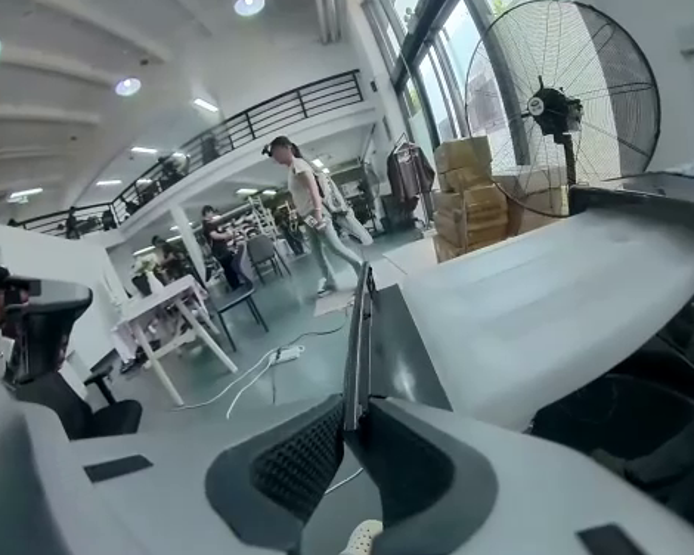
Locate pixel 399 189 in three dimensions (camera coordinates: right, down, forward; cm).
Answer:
(79.9, -136.4, 326.3)

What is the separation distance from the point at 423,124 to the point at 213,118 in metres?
4.838

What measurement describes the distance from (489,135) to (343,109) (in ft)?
12.651

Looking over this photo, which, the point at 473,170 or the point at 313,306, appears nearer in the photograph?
the point at 473,170

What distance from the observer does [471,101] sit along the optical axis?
1659mm

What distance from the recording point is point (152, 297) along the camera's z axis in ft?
4.476

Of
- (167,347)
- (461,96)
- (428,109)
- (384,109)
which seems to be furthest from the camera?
(384,109)

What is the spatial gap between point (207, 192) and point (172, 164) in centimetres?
124.5

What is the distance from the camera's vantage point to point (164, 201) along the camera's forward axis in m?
4.691

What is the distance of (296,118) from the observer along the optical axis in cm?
453.1

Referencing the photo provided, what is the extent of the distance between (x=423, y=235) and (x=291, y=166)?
2.155 metres

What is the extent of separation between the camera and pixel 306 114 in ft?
14.751

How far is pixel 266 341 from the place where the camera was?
1.878 meters

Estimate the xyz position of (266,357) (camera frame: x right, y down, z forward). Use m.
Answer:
(-0.636, 0.627, 1.642)

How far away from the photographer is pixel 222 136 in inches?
177.03

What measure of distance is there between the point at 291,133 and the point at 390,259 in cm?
382.9

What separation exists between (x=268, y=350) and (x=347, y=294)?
950 mm

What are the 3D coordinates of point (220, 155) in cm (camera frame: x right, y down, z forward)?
(-303.9, -292.6, 462.7)

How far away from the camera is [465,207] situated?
1.029 meters

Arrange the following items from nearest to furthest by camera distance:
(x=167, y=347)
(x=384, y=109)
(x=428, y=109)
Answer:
(x=167, y=347) < (x=428, y=109) < (x=384, y=109)

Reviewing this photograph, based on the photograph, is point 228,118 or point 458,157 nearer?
point 458,157

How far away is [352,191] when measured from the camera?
5.191 m

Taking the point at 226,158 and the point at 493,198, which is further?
the point at 226,158
